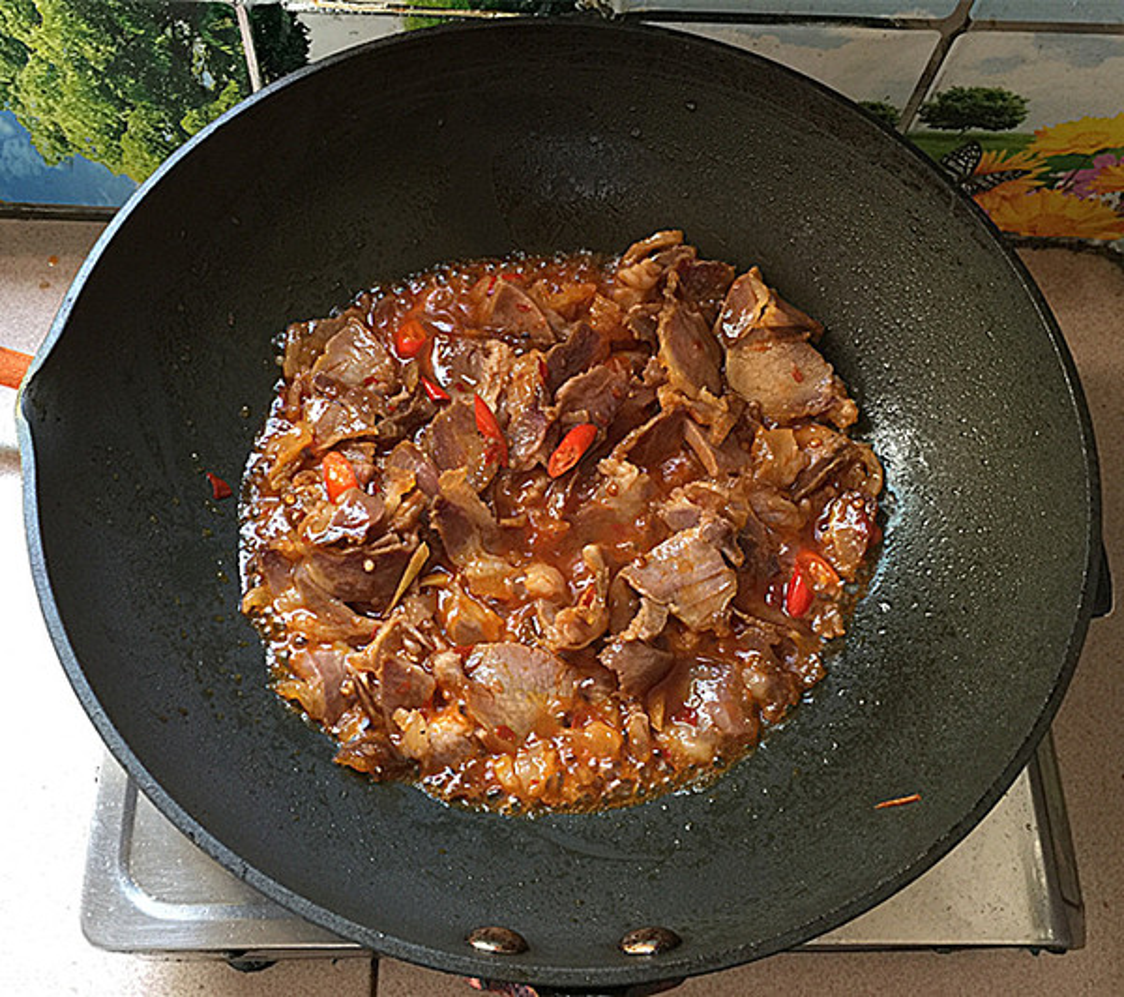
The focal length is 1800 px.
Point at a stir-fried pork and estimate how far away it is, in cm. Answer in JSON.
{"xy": [557, 523], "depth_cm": 56.7}
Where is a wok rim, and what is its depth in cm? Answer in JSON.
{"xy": [482, 962], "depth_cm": 45.9}
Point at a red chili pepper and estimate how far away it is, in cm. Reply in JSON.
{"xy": [491, 430], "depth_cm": 57.4}
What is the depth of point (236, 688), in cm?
54.2
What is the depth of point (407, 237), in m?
0.604
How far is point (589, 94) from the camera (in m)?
0.580
